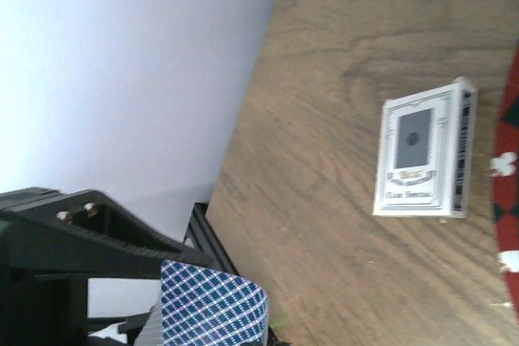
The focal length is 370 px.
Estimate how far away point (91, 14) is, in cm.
46.8
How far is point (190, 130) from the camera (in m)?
0.60
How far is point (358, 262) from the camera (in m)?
0.33
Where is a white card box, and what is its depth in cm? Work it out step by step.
Position in the image: (428, 125)
Opposite edges: (419, 215), (431, 90)
Size in pixels = sqrt((431 - 419)^2 + (215 - 90)^2) = 126 px
Actual size: about 8.8 cm
Depth = focal length * actual size / size in pixels = 370 * 8.8 / 126 = 25.8 cm
